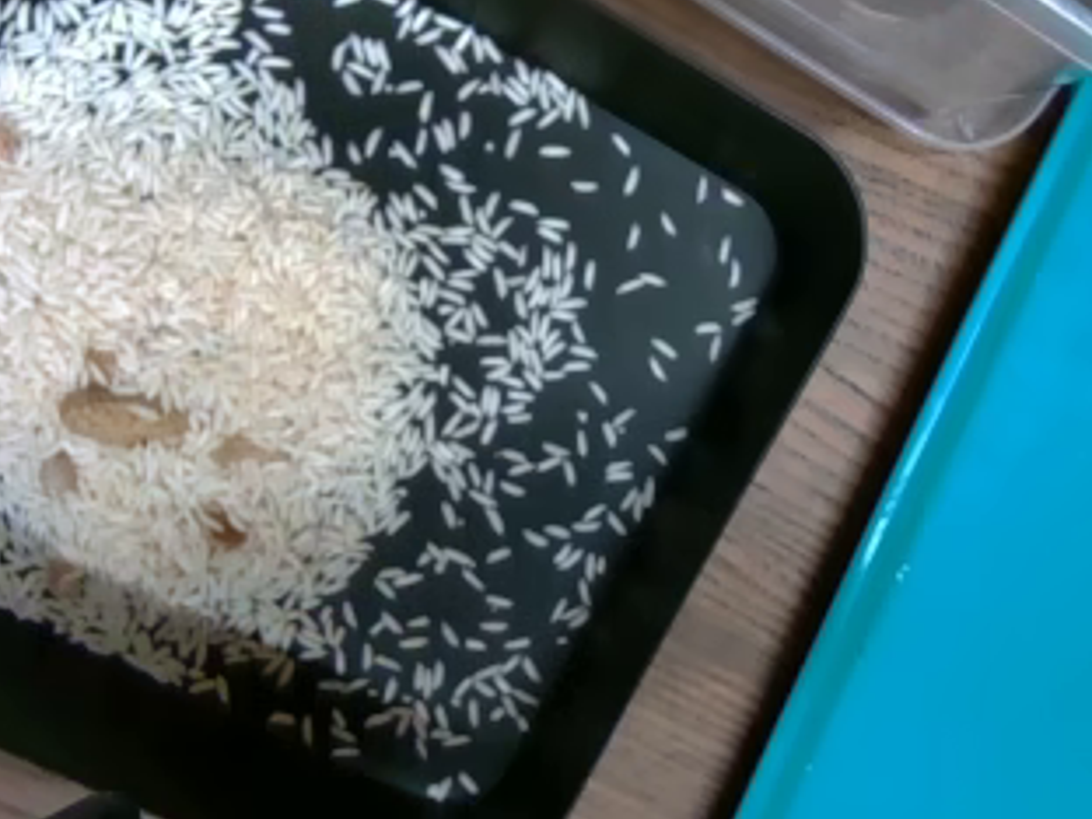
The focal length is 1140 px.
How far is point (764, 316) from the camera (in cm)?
27.0
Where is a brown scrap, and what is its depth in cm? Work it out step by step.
Location: (113, 418)
Opposite edges: (61, 405), (179, 434)
Size in the image = √((179 - 61)² + (434 - 405)²) = 122 px
Real size ≈ 2.6 cm
Depth = focal length · real size / size in the image = 1140 · 2.6 / 122 = 24.3 cm
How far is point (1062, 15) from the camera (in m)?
0.167
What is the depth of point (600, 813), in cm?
28.5
